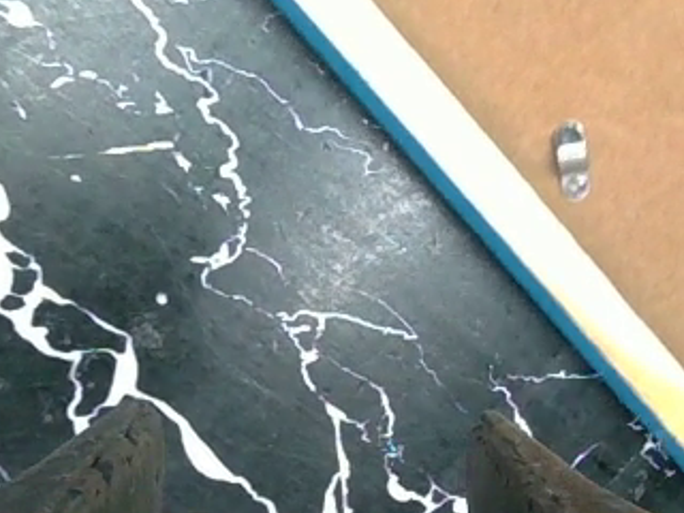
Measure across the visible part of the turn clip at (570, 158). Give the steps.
Real size: about 2.2 cm
Opposite edges: (566, 123), (575, 199)
Size in pixels = sqrt((575 - 566)^2 + (199 - 123)^2) = 77 px
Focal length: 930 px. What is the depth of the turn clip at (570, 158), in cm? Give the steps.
Depth = focal length * real size / size in pixels = 930 * 2.2 / 77 = 26.6 cm
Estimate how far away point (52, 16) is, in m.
0.235
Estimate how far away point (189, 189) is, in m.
0.251
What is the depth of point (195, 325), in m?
0.258
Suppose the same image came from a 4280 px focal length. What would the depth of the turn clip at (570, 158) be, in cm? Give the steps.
Depth = focal length * real size / size in pixels = 4280 * 2.2 / 77 = 122.3 cm
